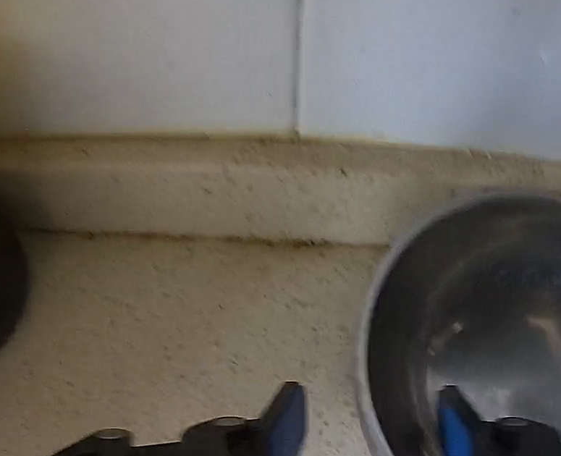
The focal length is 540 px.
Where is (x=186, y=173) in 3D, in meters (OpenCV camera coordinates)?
(-0.033, -0.019, 0.187)

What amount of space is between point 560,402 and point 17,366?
0.192m

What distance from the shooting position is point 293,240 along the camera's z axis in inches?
8.36

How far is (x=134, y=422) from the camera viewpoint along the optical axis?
175 millimetres

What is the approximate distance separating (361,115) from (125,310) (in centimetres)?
11.2

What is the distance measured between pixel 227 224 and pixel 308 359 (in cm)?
6.0

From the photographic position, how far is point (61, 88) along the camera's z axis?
0.175 meters

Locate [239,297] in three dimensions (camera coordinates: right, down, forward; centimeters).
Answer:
(-1.5, 2.6, 20.1)

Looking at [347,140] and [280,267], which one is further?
[280,267]

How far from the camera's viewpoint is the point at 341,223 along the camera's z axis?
20.3cm

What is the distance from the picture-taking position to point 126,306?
20.0 centimetres

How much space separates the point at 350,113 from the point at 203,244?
79 millimetres

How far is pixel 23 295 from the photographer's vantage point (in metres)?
0.197

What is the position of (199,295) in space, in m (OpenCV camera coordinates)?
(-0.031, 0.025, 0.202)

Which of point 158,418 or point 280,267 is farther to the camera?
point 280,267

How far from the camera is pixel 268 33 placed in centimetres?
15.4

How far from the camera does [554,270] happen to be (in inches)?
5.71

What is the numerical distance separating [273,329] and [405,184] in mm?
70

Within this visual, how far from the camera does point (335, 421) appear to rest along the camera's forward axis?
0.174m

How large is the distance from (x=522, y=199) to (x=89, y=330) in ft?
0.517

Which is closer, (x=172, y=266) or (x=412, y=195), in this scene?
(x=412, y=195)
